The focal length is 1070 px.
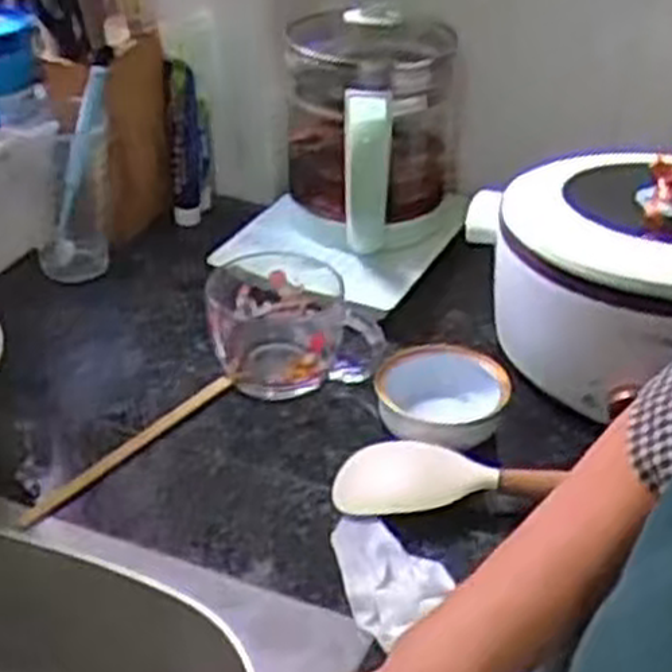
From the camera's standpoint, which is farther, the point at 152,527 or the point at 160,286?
the point at 160,286

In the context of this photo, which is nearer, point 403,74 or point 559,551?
point 559,551

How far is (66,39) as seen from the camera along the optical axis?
3.122 ft

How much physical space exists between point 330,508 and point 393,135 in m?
0.38

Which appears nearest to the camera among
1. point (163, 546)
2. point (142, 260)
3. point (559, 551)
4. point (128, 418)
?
point (559, 551)

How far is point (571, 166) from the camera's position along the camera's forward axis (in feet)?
2.93

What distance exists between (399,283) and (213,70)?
27.5 centimetres

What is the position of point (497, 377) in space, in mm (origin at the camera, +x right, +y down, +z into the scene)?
(124, 32, 812)

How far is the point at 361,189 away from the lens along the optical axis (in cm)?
93.7

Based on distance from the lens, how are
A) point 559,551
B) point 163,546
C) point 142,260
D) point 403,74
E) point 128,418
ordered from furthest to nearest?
point 142,260 → point 403,74 → point 128,418 → point 163,546 → point 559,551

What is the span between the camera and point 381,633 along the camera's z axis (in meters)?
0.64

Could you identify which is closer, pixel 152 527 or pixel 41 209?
pixel 152 527

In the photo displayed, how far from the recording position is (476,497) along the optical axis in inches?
28.81

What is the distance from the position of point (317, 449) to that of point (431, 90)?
358mm

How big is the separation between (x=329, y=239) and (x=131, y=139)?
197mm

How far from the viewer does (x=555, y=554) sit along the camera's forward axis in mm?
482

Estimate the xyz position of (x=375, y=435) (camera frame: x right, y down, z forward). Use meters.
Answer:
(0.030, 0.076, 0.807)

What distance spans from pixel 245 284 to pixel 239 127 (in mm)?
304

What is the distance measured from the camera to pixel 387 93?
3.033 feet

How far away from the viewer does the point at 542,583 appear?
0.48 meters

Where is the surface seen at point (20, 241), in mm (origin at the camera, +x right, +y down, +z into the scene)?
(-283, -84, 972)

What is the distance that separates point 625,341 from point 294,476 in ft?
0.87

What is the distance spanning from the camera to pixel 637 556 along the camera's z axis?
323 mm
